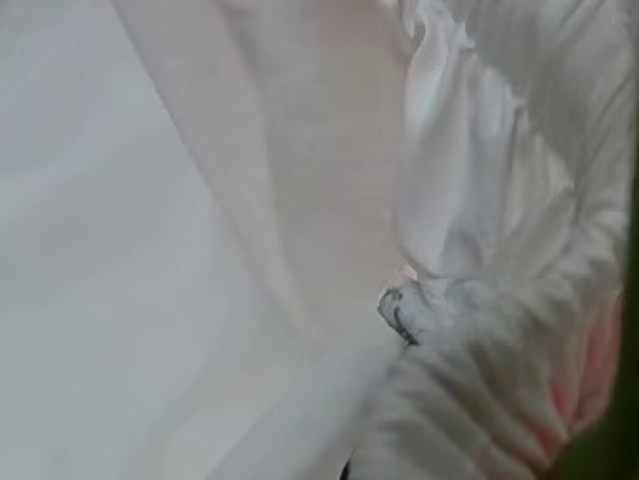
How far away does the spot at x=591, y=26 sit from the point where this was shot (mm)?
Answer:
Roughly 136 mm from the viewpoint.
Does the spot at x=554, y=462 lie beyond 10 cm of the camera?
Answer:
nope
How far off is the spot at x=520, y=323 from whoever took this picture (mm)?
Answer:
Approximately 96 mm.
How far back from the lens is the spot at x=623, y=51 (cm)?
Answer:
Estimated at 13 cm.
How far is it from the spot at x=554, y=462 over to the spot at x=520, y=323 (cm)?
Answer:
It's about 2 cm.
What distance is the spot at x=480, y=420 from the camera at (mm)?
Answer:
88 mm.
